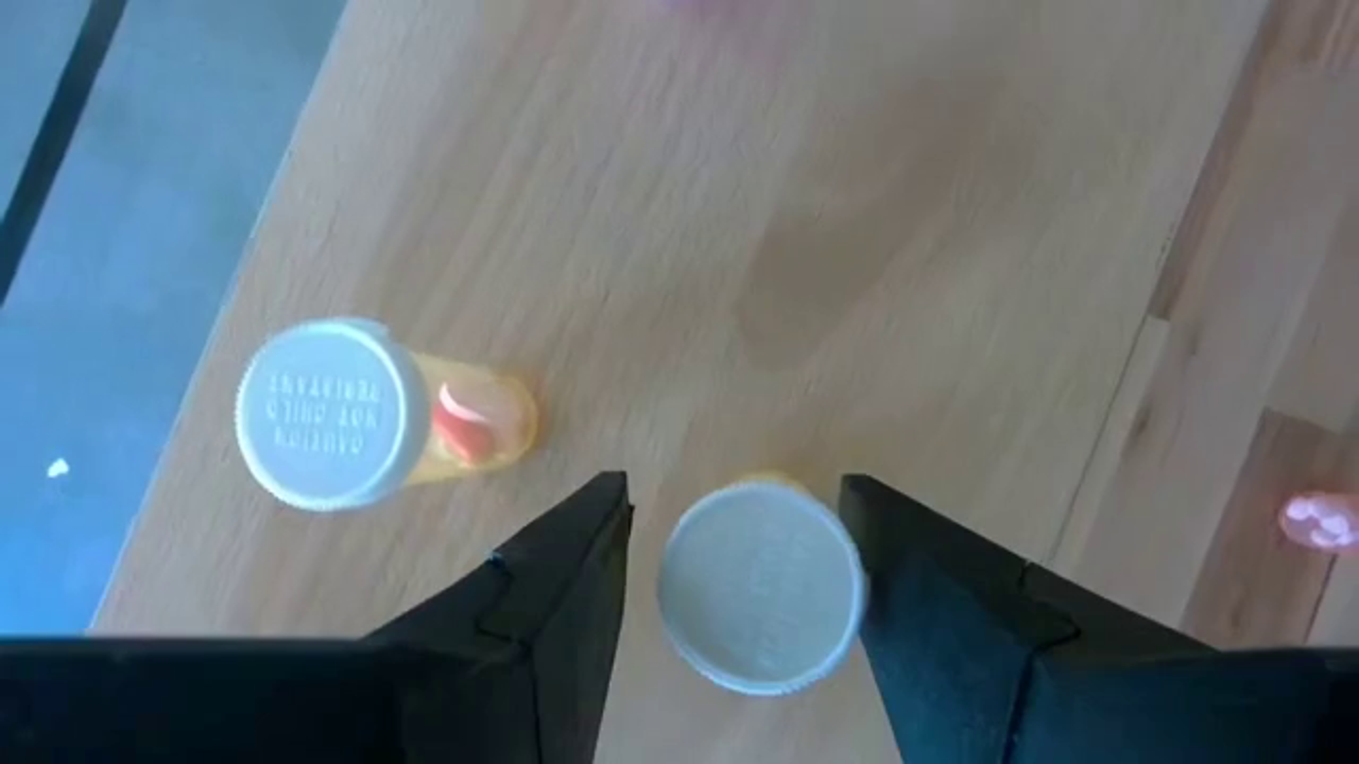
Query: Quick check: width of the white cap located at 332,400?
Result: 2.7 centimeters wide.
